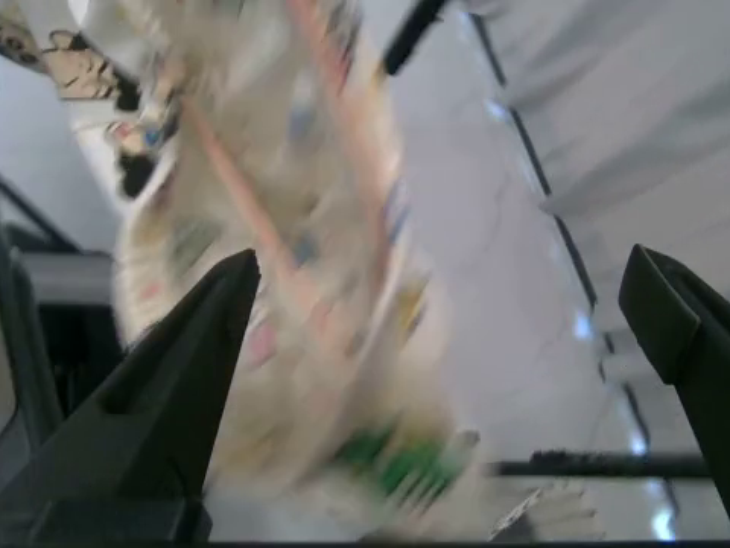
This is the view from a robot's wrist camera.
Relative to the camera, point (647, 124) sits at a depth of 120.7 cm.
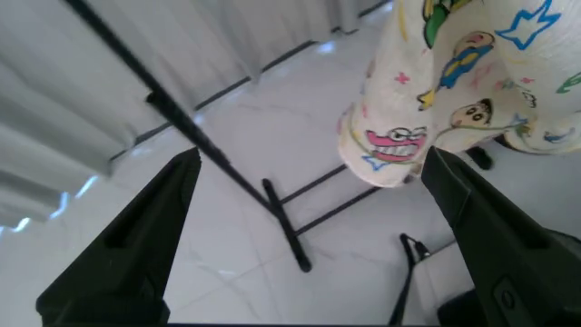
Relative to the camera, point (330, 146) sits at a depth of 120.1 cm.
